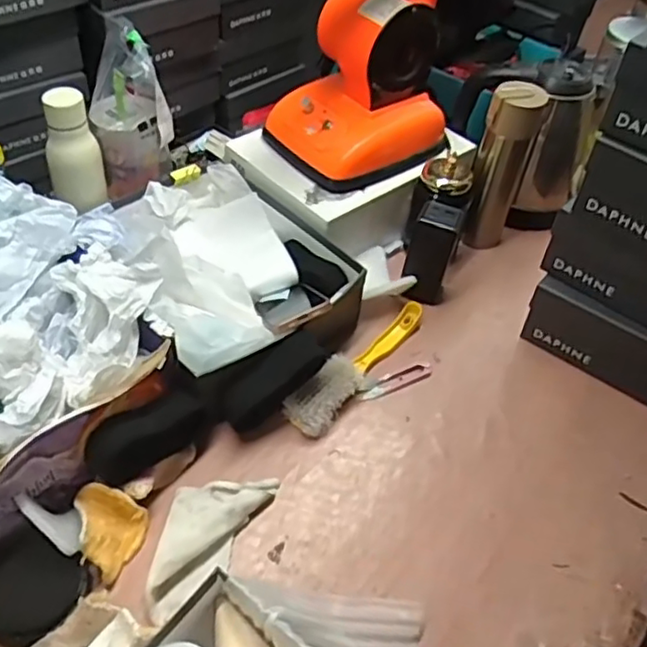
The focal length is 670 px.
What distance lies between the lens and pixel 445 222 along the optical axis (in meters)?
0.822

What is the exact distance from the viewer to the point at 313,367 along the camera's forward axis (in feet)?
2.492

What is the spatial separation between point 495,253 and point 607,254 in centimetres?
25.6

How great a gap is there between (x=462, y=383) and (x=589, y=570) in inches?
9.42

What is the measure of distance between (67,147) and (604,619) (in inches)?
29.84

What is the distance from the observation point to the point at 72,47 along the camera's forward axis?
850 millimetres

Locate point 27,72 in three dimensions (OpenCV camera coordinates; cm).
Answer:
(-38.7, -32.8, 84.4)

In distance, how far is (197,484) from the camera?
2.271 ft

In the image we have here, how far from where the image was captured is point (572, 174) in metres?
1.049

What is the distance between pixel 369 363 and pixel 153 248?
294mm

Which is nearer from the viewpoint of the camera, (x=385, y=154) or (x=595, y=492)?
(x=595, y=492)

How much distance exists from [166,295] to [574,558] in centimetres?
49.6

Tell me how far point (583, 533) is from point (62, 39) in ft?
2.776

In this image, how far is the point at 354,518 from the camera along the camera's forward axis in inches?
27.50

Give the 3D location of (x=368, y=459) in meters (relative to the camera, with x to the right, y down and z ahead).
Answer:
(0.049, 0.149, 0.745)

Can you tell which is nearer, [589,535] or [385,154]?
[589,535]

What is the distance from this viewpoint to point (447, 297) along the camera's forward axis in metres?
0.913

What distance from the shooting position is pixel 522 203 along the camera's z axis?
102.4 cm

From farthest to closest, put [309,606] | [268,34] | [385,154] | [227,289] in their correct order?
[268,34], [385,154], [227,289], [309,606]

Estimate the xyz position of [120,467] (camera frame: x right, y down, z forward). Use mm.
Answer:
(-200, 141, 660)

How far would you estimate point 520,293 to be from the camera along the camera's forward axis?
0.921m

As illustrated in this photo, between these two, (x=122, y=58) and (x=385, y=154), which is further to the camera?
(x=385, y=154)

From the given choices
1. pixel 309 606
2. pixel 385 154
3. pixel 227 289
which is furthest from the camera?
pixel 385 154
